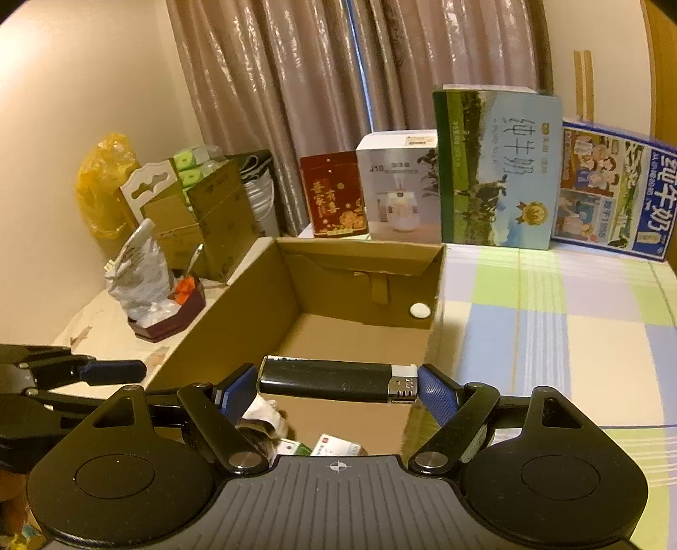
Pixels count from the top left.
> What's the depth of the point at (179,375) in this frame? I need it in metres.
0.27 m.
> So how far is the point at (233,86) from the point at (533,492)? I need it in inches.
73 in.
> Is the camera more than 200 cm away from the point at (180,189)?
No.
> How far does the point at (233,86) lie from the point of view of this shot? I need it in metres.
1.38 m.
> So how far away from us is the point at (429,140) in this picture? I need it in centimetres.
45 cm.
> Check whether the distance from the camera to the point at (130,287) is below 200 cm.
Yes.
